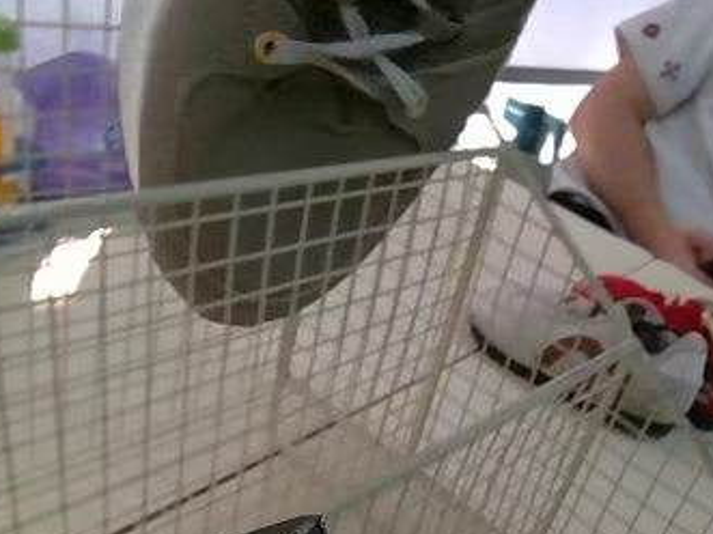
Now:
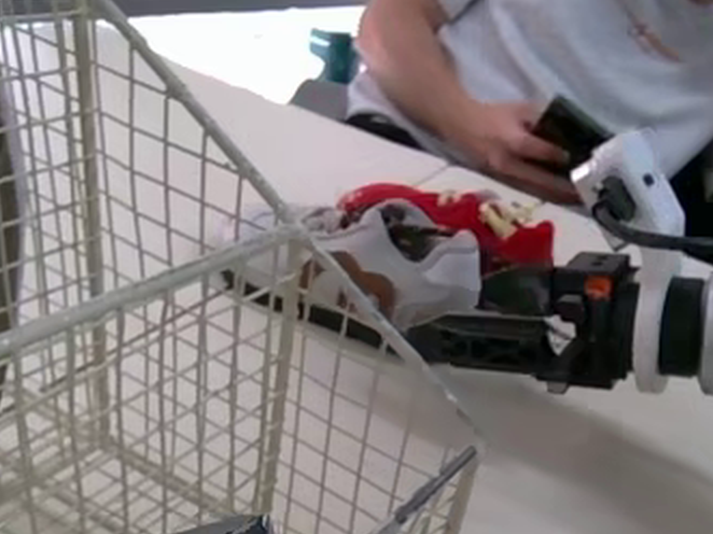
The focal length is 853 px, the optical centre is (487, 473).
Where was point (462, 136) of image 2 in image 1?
[653, 226]
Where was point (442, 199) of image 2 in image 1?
[668, 300]
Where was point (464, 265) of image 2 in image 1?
[692, 364]
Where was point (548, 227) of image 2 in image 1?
out of view
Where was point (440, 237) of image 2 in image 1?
[670, 335]
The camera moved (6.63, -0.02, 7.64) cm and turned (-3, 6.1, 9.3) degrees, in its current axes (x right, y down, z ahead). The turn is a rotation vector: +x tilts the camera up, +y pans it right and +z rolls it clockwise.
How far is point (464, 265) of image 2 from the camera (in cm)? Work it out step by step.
In image 1: (692, 364)
Lens distortion: small
Without the rotation = (692, 364) rotated by (3, -6.1, -9.3) degrees = (576, 297)
Disparity in x = 576 - 464 = 112 px
Pixels from centre = 576 - 487 = 89 px
Depth = (focal length × move right - pixels from centre × move ahead) / disparity = (853 × 6.63 - 89 × 7.64) / 112 = (5655.39 - 679.96) / 112 = 4975.43 / 112 = 44.4 cm
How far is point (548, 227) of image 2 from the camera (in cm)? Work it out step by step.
In image 1: out of view, so can't triangulate
Depth ≈ 49.1 cm
